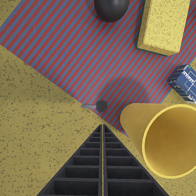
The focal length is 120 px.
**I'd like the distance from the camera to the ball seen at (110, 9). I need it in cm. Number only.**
17.1

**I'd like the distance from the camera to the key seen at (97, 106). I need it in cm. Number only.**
22.4

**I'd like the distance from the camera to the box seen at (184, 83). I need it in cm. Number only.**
23.0

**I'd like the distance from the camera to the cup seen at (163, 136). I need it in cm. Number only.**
19.9

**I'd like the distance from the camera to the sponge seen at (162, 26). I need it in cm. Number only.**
20.1

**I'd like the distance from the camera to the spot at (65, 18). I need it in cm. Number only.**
20.4

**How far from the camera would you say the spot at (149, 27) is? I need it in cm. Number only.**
19.7

